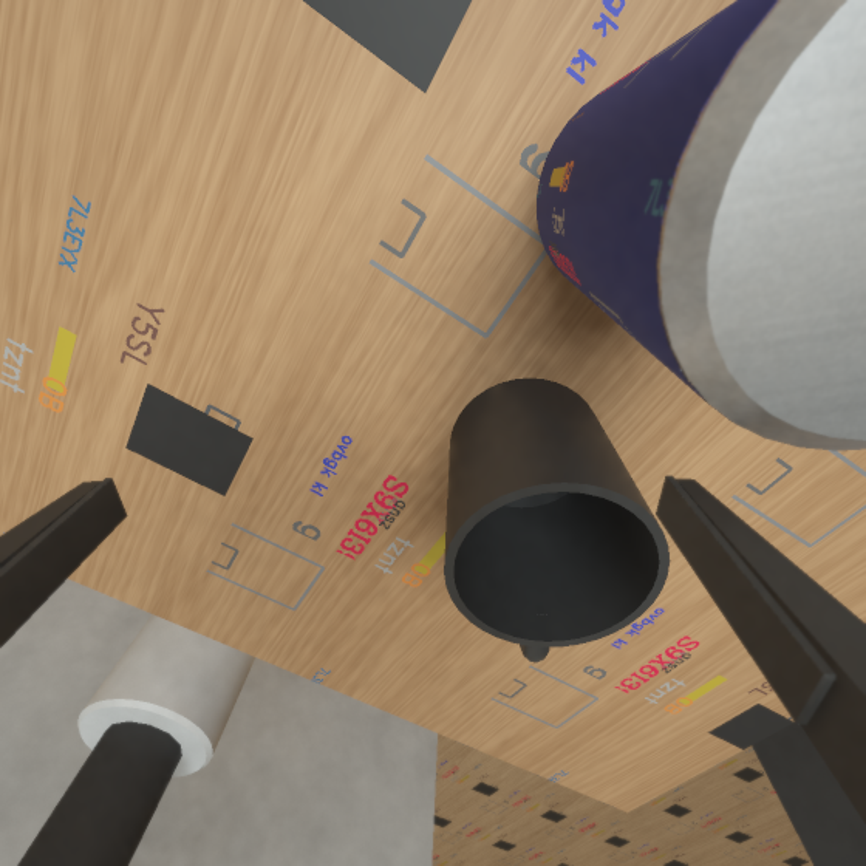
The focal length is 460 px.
**Question:** Verify: TCP axis passes within 1.2in of the point at (242, 320). Answer yes or no.
**Answer:** no

**Question:** is the gripper right of the mug seen at (546, 540)
Answer yes or no.
**Answer:** no

**Question:** Determine if the can seen at (732, 214) is positioned left of the end effector. Answer yes or no.
**Answer:** no

**Question:** Quick one: is the point at (13, 387) leftward of the tool tip? Answer yes or no.
**Answer:** yes

**Question:** How far ahead, along the approach direction, is the mug seen at (546, 540) from the gripper fingers, in inches? Digits only.
**Answer:** 3

**Question:** camera to the can seen at (732, 214) distance pls
I need it in inches. Digits only.
**Answer:** 2

**Question:** wrist cam says up or down from the tool axis for the can seen at (732, 214)?
**Answer:** up

**Question:** to get to the point at (449, 713), which way does the gripper go and how far on each axis
I need it in inches. Digits only. Use signs: + is right and up and forward.
**Answer:** (+1, -10, +4)

